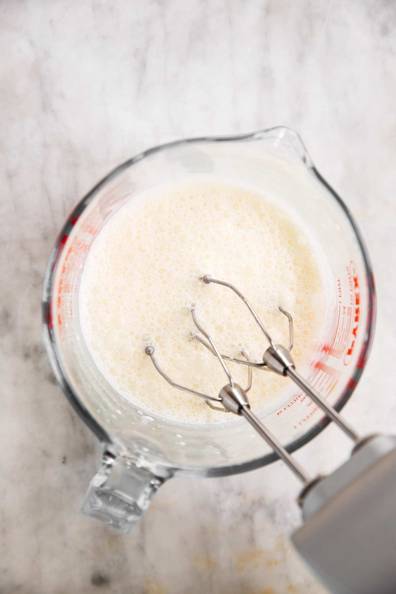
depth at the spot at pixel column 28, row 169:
47 cm
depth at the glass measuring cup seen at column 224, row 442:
43 cm
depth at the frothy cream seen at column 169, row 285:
43 cm
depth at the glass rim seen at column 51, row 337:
39 cm
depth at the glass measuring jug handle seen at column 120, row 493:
37 cm
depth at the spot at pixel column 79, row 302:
44 cm
